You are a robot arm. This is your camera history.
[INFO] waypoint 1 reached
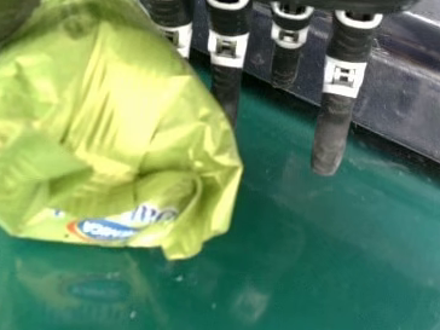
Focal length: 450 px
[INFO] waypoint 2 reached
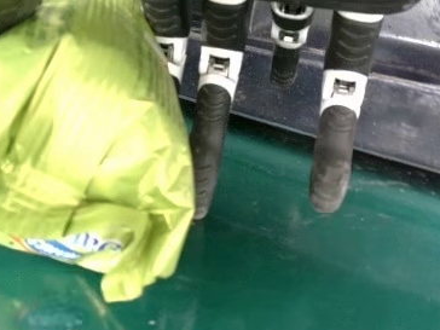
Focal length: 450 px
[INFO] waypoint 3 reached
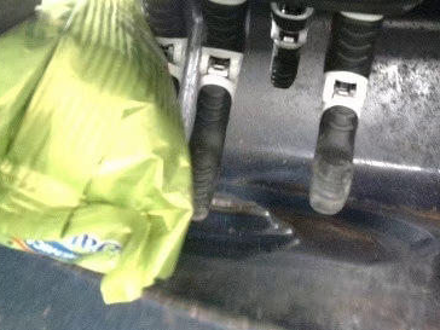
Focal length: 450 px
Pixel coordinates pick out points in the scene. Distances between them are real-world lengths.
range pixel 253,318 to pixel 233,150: 325 millimetres
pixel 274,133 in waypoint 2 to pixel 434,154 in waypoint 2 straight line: 88 millimetres
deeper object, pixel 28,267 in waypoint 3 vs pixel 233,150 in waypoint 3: pixel 233,150 in waypoint 3
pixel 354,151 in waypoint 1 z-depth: 213 millimetres
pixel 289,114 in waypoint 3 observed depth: 388 millimetres
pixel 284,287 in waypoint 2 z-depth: 114 millimetres
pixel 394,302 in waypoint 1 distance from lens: 123 millimetres
